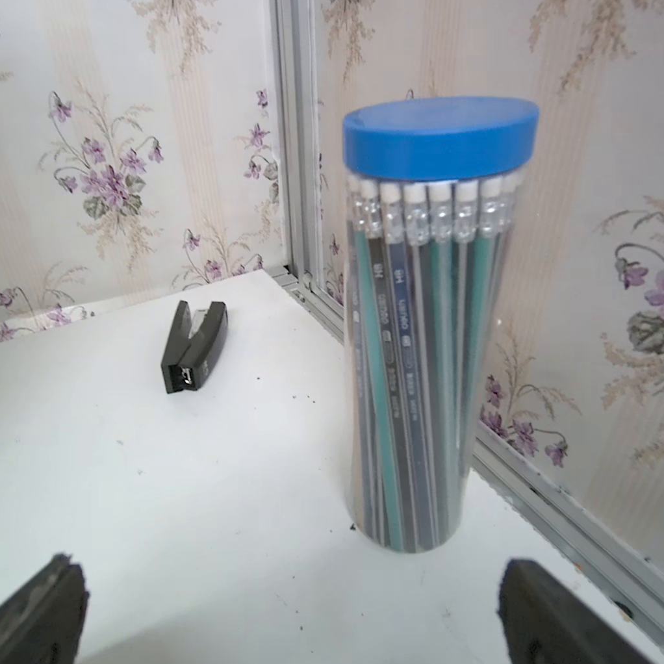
From the end effector's own viewpoint, up or down to point at the blue cap?
A. down
B. up
Answer: B
Distance from the end of the fingers to the small black stapler, please.
A. 294 mm
B. 457 mm
C. 189 mm
Answer: A
does the tool need to go right to center on the blue cap
A. No
B. Yes
Answer: B
How far past the fingertips, in the pointing direction, is the blue cap?
A. 21 mm
B. 45 mm
C. 95 mm
D. 10 mm
Answer: C
